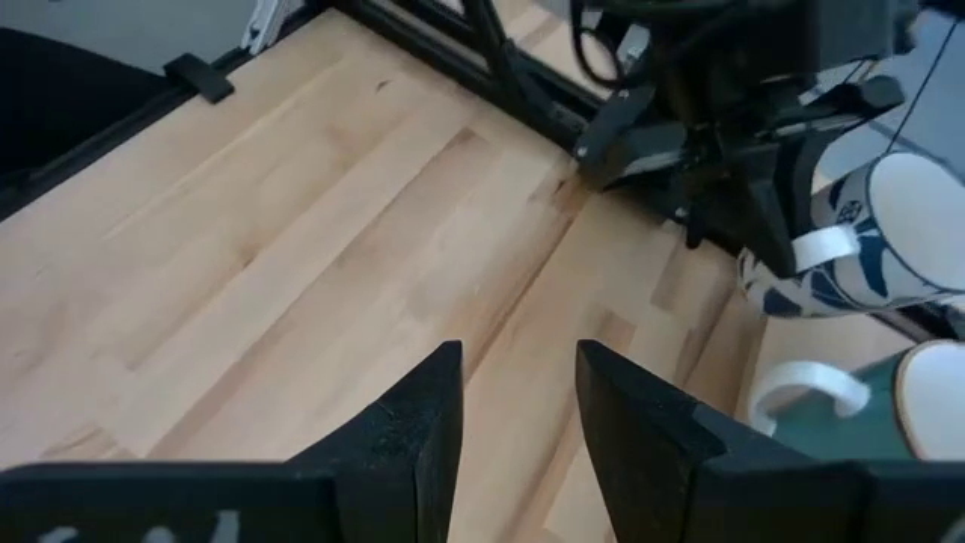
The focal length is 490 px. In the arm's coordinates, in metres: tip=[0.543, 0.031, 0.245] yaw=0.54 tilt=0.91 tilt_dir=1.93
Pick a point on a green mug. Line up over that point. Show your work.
Green mug: at (882, 414)
Where the gripper would land: (411, 488)
Gap right in the picture ≈ 0.212 m
Gap up in the picture ≈ 0.022 m
Picture right, in the arm's axes = (cos(yaw), sin(yaw)) = (cos(0.54), sin(0.54)) = (0.858, 0.514)
Picture up, in the arm's axes = (-sin(yaw), cos(yaw)) = (-0.514, 0.858)
Move = gap right × picture right + gap up × picture up = 0.212 × (0.858, 0.514) + 0.022 × (-0.514, 0.858) = (0.171, 0.128) m
Goal = tip + move = (0.543, 0.031) + (0.171, 0.128) = (0.714, 0.159) m
Length of the move = √(0.171² + 0.128²) = 0.214 m
Lined up before moving (within 0.02 m)? 0.214 ≥ 0.02, so no
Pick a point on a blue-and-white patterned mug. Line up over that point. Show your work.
Blue-and-white patterned mug: at (879, 255)
Where the gripper would land: (411, 488)
Gap right in the picture ≈ 0.220 m
Gap up in the picture ≈ 0.099 m
Picture right, in the arm's axes = (cos(yaw), sin(yaw)) = (cos(0.54), sin(0.54)) = (0.858, 0.514)
Picture up, in the arm's axes = (-sin(yaw), cos(yaw)) = (-0.514, 0.858)
Move = gap right × picture right + gap up × picture up = 0.220 × (0.858, 0.514) + 0.099 × (-0.514, 0.858) = (0.138, 0.198) m
Goal = tip + move = (0.543, 0.031) + (0.138, 0.198) = (0.681, 0.229) m
Length of the move = √(0.138² + 0.198²) = 0.241 m
Lined up before moving (within 0.02 m)? 0.241 ≥ 0.02, so no
